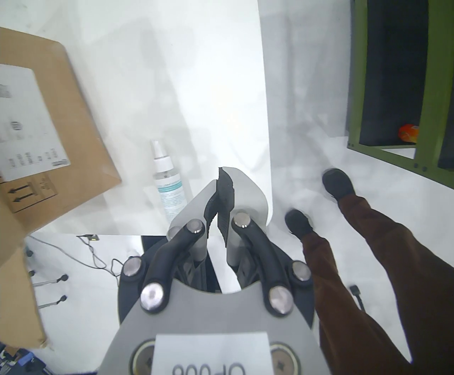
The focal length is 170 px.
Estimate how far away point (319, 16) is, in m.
0.60
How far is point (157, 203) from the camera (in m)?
0.31
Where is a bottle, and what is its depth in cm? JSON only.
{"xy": [167, 180], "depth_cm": 24.2}
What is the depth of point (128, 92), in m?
0.24
